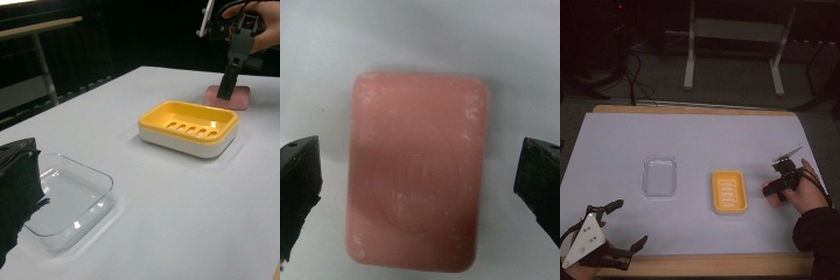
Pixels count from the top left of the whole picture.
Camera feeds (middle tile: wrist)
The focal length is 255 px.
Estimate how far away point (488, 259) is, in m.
0.129
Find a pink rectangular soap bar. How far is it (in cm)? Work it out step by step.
Pixel: (417, 169)
Endpoints: (348, 166), (481, 175)
Apparent span = √((481 - 348)² + (175 - 166)²) = 133 px
Actual span ≈ 5.2 cm
Distance from the camera = focal length × actual span / apparent span = 255 × 5.2 / 133 = 10.0 cm
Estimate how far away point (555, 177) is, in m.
0.076
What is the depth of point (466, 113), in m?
0.097
